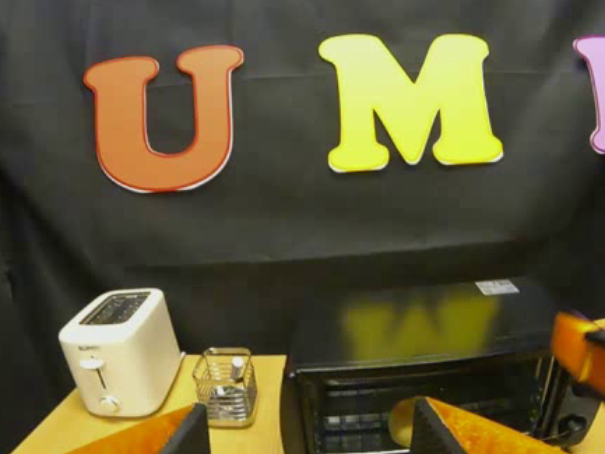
camera to the spot at (x=18, y=312) distance pls
Roughly is fine.
=> about 76 cm
What's the z-distance of the spot at (x=306, y=157) from the camera? Roughly is fine.
=> about 78 cm
camera to the spot at (x=206, y=316) distance pls
Roughly is fine.
=> about 81 cm
